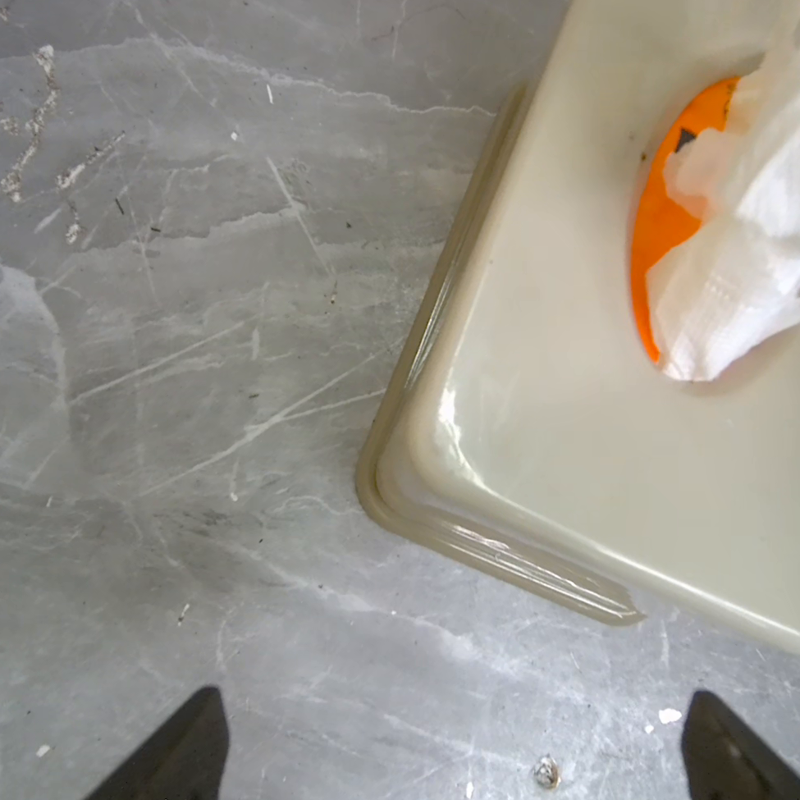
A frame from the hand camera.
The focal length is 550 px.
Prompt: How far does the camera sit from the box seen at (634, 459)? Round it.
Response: 12 cm

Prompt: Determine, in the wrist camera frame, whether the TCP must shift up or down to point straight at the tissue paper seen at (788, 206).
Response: Up

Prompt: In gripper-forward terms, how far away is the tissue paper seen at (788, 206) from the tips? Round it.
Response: 4 cm

